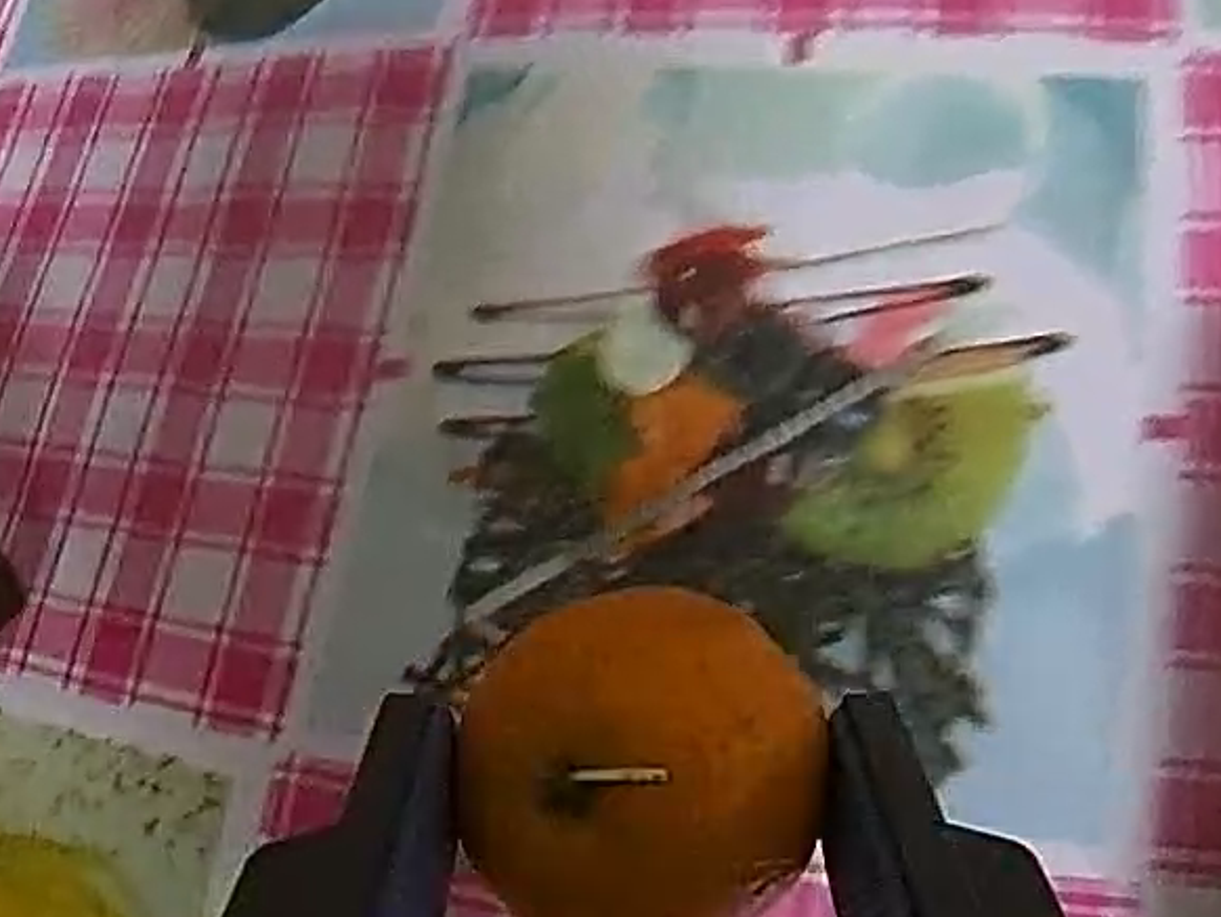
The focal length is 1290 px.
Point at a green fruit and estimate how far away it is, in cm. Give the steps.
Location: (940, 460)
Endpoints: (847, 561), (1017, 373)
Size in pixels = sqrt((1017 - 847)^2 + (561 - 373)^2) = 253 px
Physical size: about 3.6 cm
Distance = focal length * physical size / size in pixels = 1290 * 3.6 / 253 = 18.4 cm
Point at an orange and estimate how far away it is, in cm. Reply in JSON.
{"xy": [636, 754], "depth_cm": 10.5}
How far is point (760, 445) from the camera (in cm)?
18.2
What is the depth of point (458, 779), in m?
0.110
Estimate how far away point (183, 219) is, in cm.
22.9
